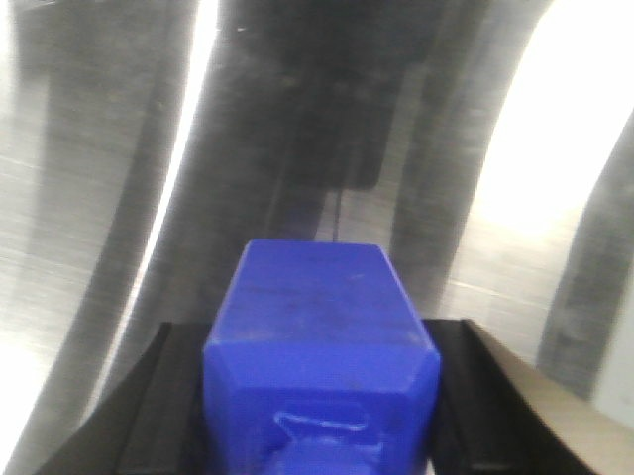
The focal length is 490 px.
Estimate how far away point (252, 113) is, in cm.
22.7
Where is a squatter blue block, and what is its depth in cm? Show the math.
Location: (322, 358)
Edges: (204, 357), (439, 357)
Size in pixels = 439 − 204 = 235 px
Real size ≈ 4.0 cm
Distance from the camera = focal length × real size / size in pixels = 490 × 4.0 / 235 = 8.3 cm
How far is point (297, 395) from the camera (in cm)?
7.7
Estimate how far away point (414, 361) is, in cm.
8.2
